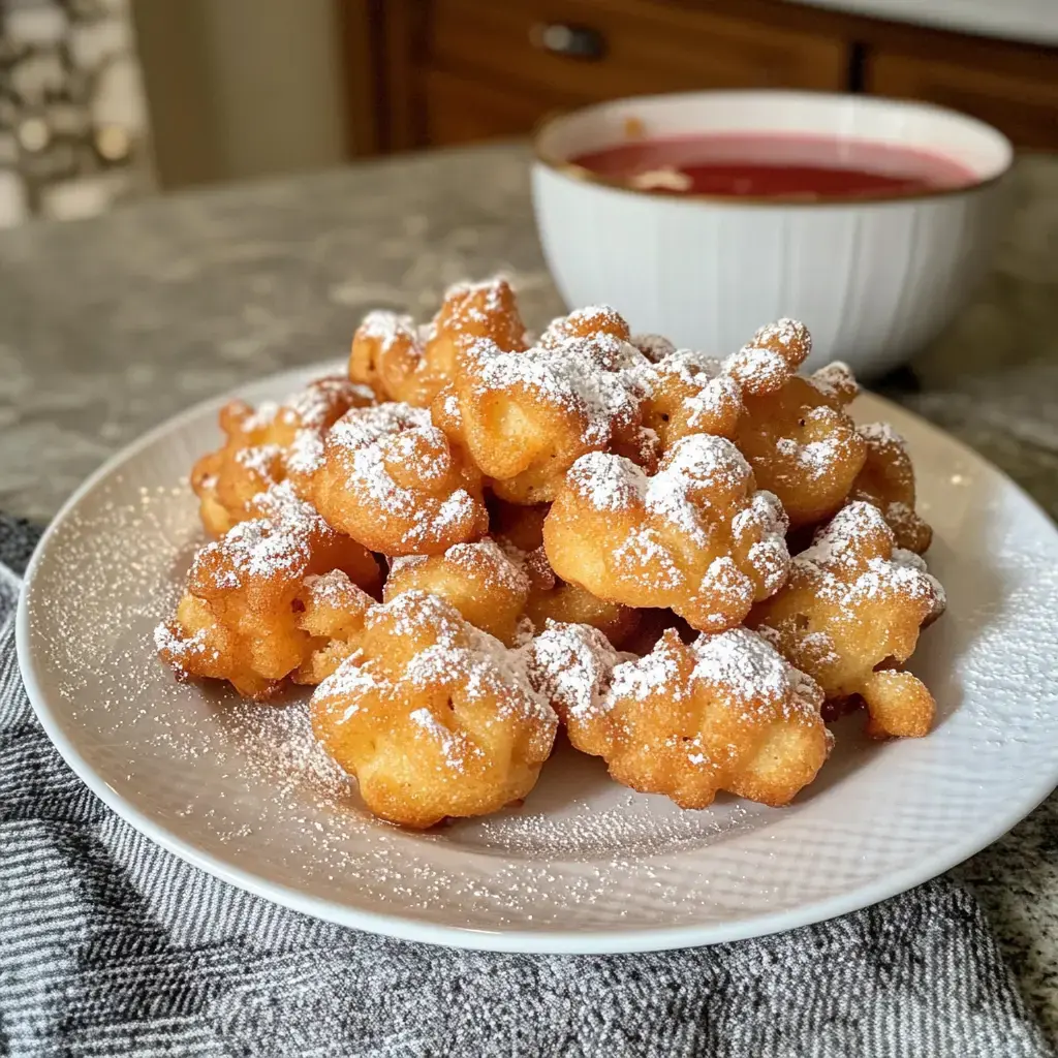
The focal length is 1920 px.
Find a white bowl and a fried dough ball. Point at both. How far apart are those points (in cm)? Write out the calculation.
White bowl: at (770, 244), depth ≈ 57.8 cm
Fried dough ball: at (687, 713), depth ≈ 42.8 cm
Difference across the image ≈ 13.3 cm
Depth difference = 57.8 - 42.8 = 15.0 cm
Straight-line distance = sqrt(difference across the image^2 + depth difference^2) = sqrt(13.3^2 + 15.0^2) = 20.0 cm
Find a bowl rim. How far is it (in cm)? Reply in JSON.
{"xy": [760, 203], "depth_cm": 57.1}
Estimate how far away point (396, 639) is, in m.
0.43
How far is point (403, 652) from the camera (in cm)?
42.9
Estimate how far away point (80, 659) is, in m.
0.46
